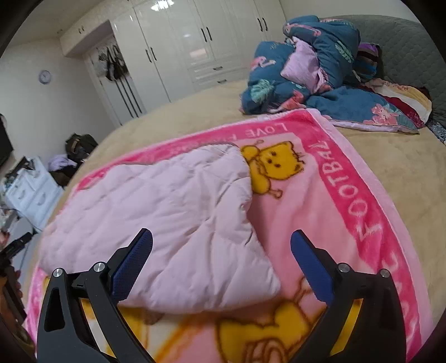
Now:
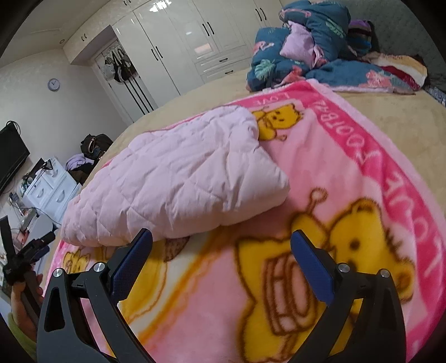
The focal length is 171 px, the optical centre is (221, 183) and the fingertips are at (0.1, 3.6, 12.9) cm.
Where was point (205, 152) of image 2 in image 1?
[186, 229]
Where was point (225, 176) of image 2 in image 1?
[209, 275]
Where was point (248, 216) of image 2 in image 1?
[232, 309]
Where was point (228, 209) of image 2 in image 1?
[211, 308]
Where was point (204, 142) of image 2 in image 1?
[185, 209]
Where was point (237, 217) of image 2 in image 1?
[220, 309]
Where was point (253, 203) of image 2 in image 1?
[238, 305]
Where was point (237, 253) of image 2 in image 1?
[219, 332]
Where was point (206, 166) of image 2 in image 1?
[186, 254]
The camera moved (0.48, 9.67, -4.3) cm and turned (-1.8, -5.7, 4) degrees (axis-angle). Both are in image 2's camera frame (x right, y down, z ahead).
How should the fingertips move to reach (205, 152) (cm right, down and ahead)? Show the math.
Same point in image 1: (186, 229)
Lens distortion: small
With the camera's turn undone = (186, 229) rotated by (1.8, 5.7, -4) degrees = (207, 224)
Parallax in y = 224 − 152 = 72 px
Pixels from centre = 224 − 183 = 41 px
Depth = (focal length × move down − pixels from centre × move ahead) ÷ parallax = (171 × 9.67 − 41 × (-4.3)) ÷ 72 = (1653.57 − (-176.3)) ÷ 72 = 1829.87 ÷ 72 = 25.4 cm
Right of the camera ≈ -2.5 cm
Down from the camera ≈ -4.7 cm
Offset = (right, down, depth) − fingertips = (-2.5, -4.7, 25.4) − (0.1, 3.6, 12.9) = (-2.6, -8.3, 12.5) cm
Between the fingers? no
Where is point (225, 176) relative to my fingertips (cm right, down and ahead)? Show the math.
Same point in image 1: (209, 275)
Lens distortion: too large to triangulate
Estimated depth ≈ 19.9 cm
Right of the camera = (x − centre x) × depth ÷ focal length = (225 − 221) × 19.9 ÷ 171 = 0.5 cm
Down from the camera = (y − centre y) × depth ÷ focal length = (176 − 183) × 19.9 ÷ 171 = -0.8 cm
Offset = (right, down, depth) − fingertips = (0.5, -0.8, 19.9) − (0.1, 3.6, 12.9) = (0.4, -4.4, 7.0) cm
Between the fingers? no
